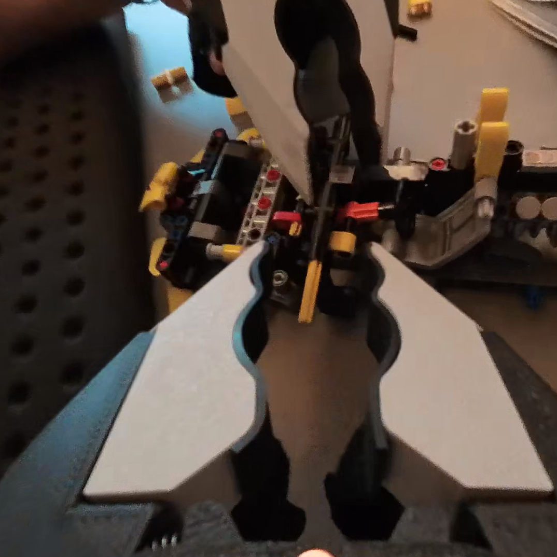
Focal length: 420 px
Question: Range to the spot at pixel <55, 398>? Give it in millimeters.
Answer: about 174 mm

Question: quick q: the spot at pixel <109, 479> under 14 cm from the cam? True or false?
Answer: true

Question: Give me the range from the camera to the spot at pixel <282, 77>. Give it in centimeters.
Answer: about 15.9 cm

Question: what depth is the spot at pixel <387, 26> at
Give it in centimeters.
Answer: about 17.5 cm

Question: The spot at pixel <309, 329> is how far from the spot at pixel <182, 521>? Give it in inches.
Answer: about 4.7 in

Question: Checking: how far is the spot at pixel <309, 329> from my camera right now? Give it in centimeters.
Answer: about 17.9 cm

